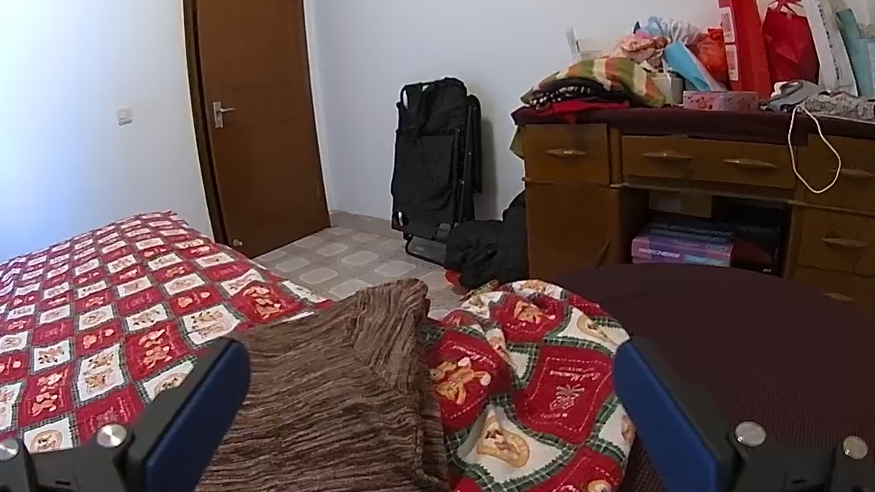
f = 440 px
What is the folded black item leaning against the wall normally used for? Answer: Sitting or reclining on
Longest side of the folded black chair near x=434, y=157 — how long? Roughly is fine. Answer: 3 feet
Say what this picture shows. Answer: It shows a bedroom with red patterned bedding, a brown door, a folded black chair and a cluttered wooden desk, seen past two blue gripper pads.
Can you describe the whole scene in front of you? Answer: I see a room with white walls, a closed brown door and a pale tiled floor. A red and white patterned cover is spread on the left, with a brown ribbed cloth and more patterned fabric between my gripper jaws. On the right, a wooden desk is piled with folded cloths, bags and other items, and a folded black chair leans against the wall.
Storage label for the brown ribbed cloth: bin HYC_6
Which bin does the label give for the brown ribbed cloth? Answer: Bin HYC_6
